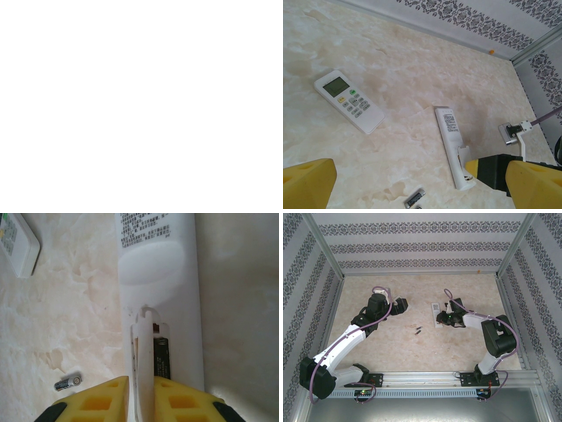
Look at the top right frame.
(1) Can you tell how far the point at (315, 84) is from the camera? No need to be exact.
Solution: Approximately 29 cm.
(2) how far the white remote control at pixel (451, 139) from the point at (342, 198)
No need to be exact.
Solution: Approximately 23 cm.
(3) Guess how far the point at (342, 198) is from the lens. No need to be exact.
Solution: Approximately 25 cm.
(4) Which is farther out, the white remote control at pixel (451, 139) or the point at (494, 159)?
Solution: The white remote control at pixel (451, 139).
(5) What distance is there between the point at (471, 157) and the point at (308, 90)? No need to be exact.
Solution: Approximately 35 cm.
